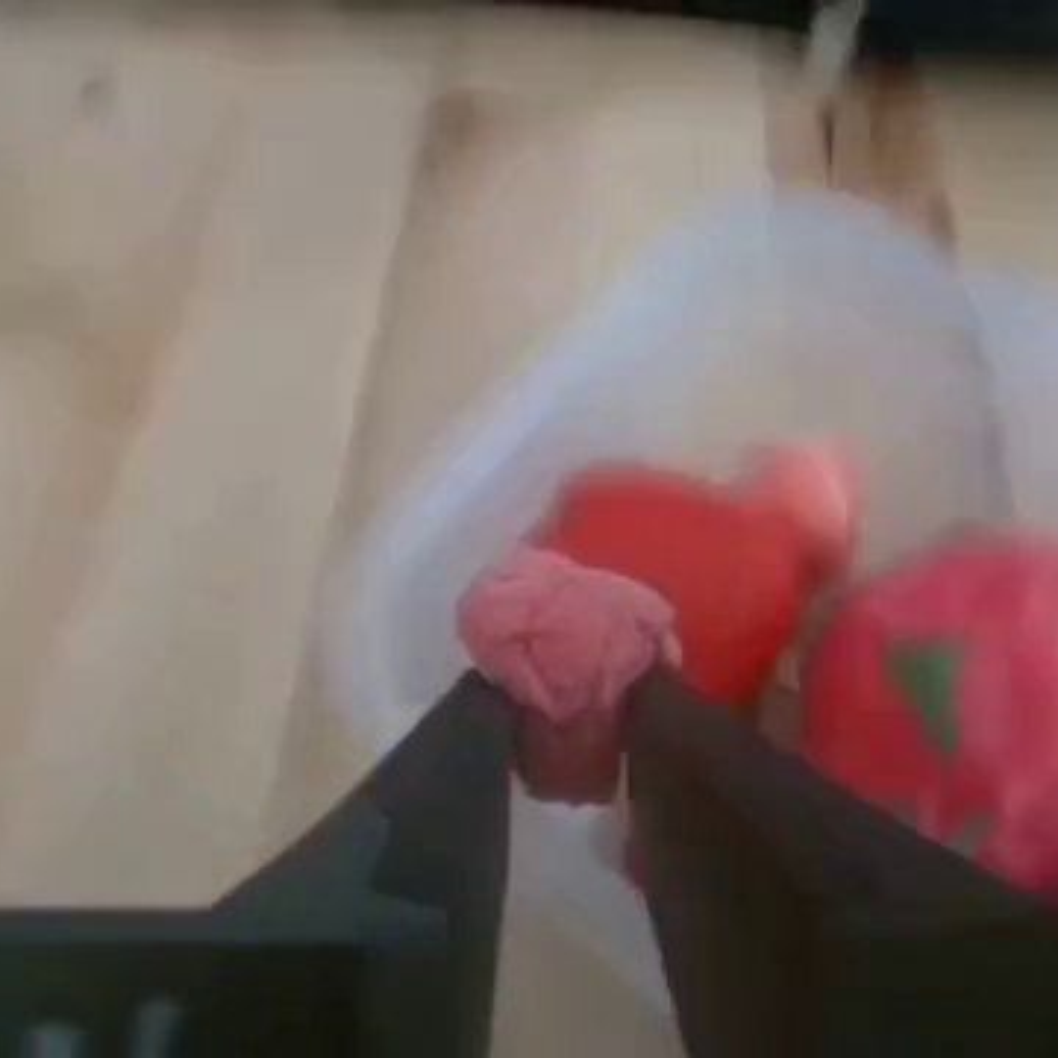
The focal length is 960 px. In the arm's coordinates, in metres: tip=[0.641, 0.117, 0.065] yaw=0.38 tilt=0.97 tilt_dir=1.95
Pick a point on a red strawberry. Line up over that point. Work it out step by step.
Red strawberry: at (980, 665)
Going straight down, the gripper lands at: (577, 695)
Error right in the image ≈ 0.054 m
Error up in the image ≈ 0.009 m
Image right, in the arm's axes = (cos(yaw), sin(yaw)) = (cos(0.38), sin(0.38)) = (0.929, 0.371)
Image up, in the arm's axes = (-sin(yaw), cos(yaw)) = (-0.371, 0.929)
Move = error right · image right + error up · image up = 0.054 · (0.929, 0.371) + 0.009 · (-0.371, 0.929) = (0.047, 0.028) m
New position = tip + move = (0.641, 0.117) + (0.047, 0.028) = (0.688, 0.145) m
Distance to move = √(0.047² + 0.028²) = 0.055 m
Lined up before the move (within 0.02 m)? 0.055 ≥ 0.02, so no
